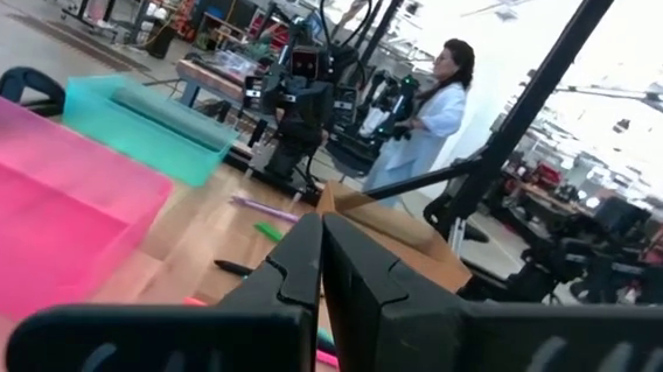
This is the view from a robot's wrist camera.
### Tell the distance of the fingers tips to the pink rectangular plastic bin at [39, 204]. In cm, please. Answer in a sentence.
The fingertips are 39 cm from the pink rectangular plastic bin at [39, 204].

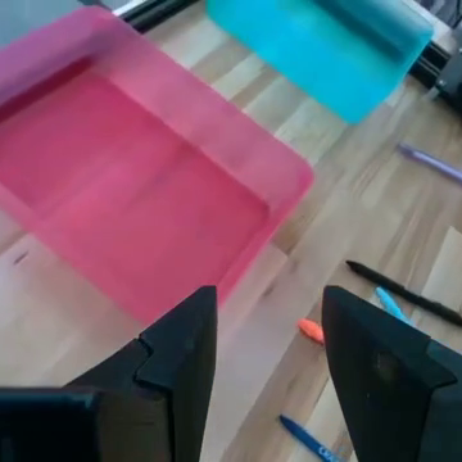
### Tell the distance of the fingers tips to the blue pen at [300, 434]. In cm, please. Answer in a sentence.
The fingertips are 26 cm from the blue pen at [300, 434].

